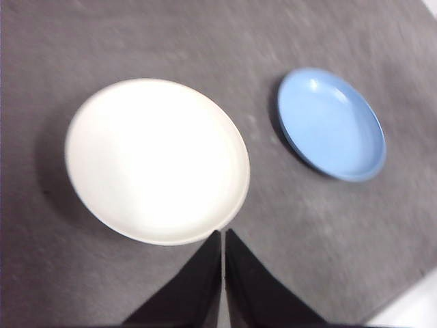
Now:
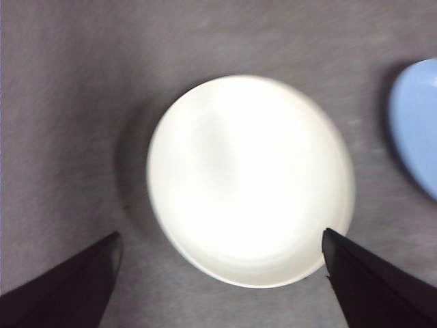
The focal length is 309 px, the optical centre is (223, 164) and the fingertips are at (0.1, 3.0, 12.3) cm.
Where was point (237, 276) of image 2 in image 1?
[157, 236]
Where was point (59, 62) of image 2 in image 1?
out of view
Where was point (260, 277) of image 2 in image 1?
[179, 235]
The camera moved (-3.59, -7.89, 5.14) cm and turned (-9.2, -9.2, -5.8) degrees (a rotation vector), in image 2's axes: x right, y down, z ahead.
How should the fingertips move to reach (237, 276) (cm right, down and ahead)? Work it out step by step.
Same point in image 1: (157, 236)
Lens distortion: small
Corrected for the turn = (157, 236) rotated by (9.2, 9.2, 5.8) degrees = (204, 180)
Parallax in y = 180 - 276 = -96 px
Pixels from centre = 180 - 164 = 16 px
Depth = (focal length * move down - pixels from centre * move ahead) / parallax = (309 * (-7.89) - 16 * 5.14) / (-96) = (-2438.01 - 82.24) / (-96) = -2520.25 / (-96) = 26.3 cm
Right of the camera = (x - centre x) * depth / focal length = (237 - 223) * 26.3 / 309 = 1.2 cm
Down from the camera = (y - centre y) * depth / focal length = (276 - 164) * 26.3 / 309 = 9.5 cm
Offset = (right, down, depth) - fingertips = (1.2, 9.5, 26.3) - (0.1, 3.0, 12.3) = (1.1, 6.5, 14.0) cm
Between the fingers? no
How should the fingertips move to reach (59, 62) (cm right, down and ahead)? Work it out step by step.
Same point in image 1: out of view, so can't triangulate
Estimated depth: about 29.6 cm
Right of the camera = (x - centre x) * depth / focal length = (59 - 223) * 29.6 / 309 = -15.7 cm
Down from the camera = (y - centre y) * depth / focal length = (62 - 164) * 29.6 / 309 = -9.8 cm
Offset = (right, down, depth) - fingertips = (-15.7, -9.8, 29.6) - (0.1, 3.0, 12.3) = (-15.8, -12.8, 17.3) cm
Between the fingers? no
